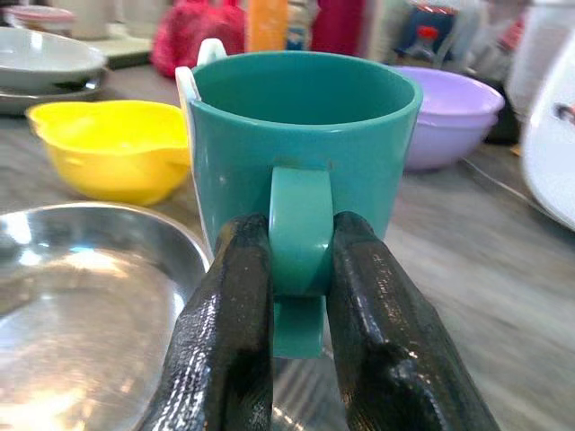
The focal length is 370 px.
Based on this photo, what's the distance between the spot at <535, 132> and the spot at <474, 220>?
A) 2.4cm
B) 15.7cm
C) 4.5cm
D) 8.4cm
D
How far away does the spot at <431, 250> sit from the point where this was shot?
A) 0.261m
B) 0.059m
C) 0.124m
A
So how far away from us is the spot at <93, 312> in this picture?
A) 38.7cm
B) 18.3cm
B
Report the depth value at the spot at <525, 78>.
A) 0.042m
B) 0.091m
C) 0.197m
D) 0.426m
D
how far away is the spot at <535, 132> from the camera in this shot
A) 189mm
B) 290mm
B
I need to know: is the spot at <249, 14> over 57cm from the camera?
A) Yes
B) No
B
